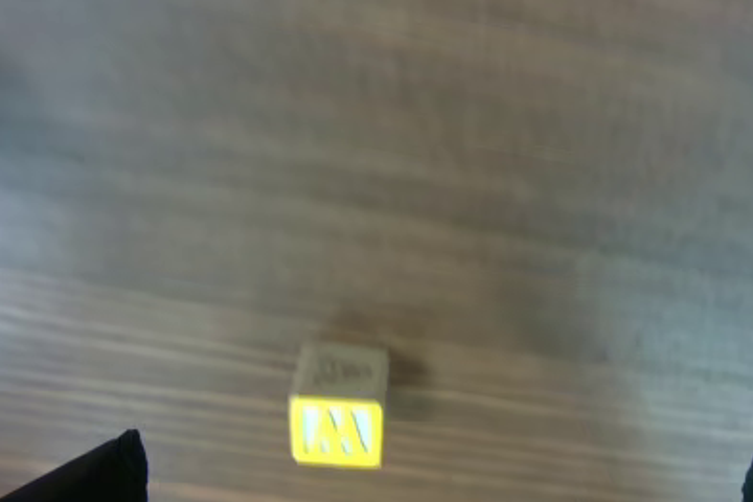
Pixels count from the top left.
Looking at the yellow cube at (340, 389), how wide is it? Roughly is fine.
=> That'd be about 3cm.
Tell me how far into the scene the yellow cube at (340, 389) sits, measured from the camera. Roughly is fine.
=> Around 20cm.
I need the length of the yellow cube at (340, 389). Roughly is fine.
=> I'd guess 4cm.
